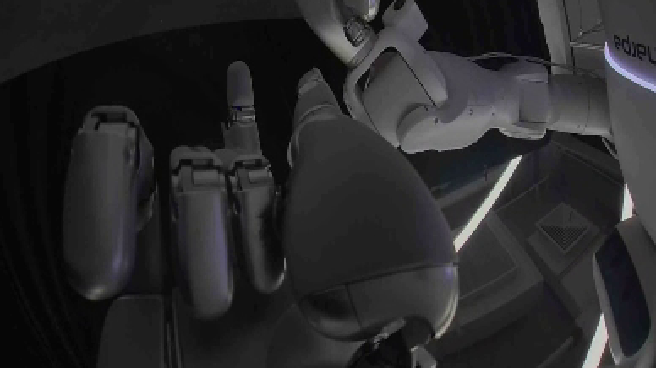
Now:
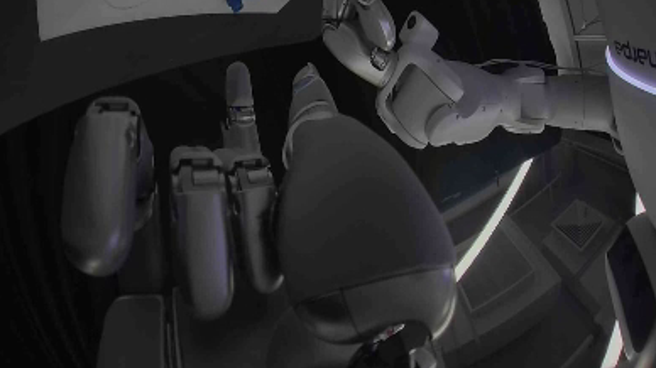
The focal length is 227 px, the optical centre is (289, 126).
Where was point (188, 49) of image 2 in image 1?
[179, 11]
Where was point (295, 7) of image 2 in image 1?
out of view
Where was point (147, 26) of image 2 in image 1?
out of view
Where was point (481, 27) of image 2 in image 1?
[477, 21]
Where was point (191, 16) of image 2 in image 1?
out of view
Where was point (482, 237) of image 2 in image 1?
[468, 228]
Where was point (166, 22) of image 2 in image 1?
out of view
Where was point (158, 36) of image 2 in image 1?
out of view
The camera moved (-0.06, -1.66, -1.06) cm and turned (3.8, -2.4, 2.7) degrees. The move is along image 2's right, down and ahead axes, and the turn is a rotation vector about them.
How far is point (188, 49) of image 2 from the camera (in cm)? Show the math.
Same point in image 1: (179, 11)
Lens distortion: too large to triangulate
Estimated depth ≈ 36.9 cm
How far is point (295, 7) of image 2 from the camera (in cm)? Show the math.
Same point in image 1: out of view, so can't triangulate
Estimated depth ≈ 48.1 cm
